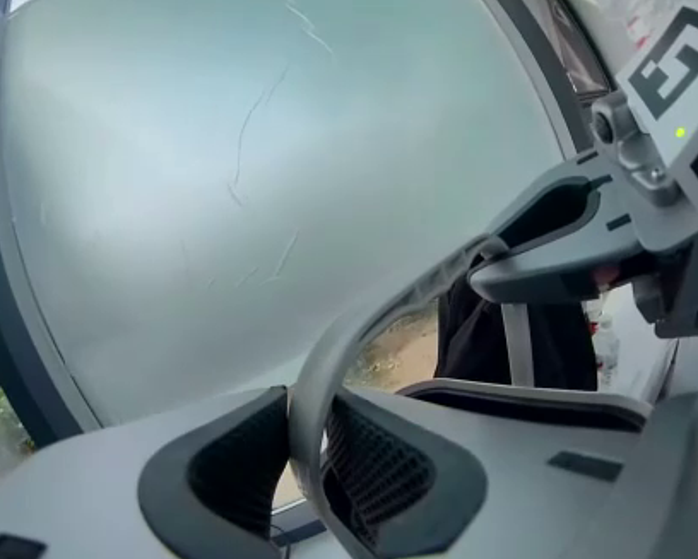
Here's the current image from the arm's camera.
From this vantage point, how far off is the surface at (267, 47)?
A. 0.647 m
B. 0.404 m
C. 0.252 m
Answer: B
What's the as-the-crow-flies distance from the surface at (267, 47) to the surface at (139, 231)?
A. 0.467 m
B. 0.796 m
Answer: A
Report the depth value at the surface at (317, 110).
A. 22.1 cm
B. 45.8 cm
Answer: B
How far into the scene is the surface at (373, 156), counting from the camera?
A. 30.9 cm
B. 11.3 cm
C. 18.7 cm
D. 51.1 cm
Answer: D
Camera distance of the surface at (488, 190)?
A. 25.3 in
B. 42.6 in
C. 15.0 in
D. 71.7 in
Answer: A
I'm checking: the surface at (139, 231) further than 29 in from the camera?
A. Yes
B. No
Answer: B
